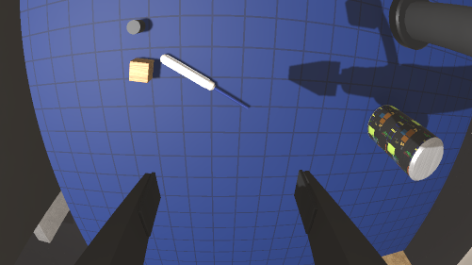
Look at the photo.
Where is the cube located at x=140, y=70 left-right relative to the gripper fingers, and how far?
Left 10.3 cm

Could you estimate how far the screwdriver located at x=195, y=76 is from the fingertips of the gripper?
21.8 cm

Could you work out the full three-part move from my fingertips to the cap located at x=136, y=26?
Left 10.5 cm, then up 5.6 cm, then forward 20.5 cm

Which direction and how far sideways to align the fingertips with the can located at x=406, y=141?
Right 23.1 cm

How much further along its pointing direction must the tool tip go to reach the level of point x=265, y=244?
21.7 cm

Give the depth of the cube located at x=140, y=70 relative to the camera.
27.8 cm

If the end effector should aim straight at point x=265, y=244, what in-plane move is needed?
Right 7.7 cm, then down 35.8 cm

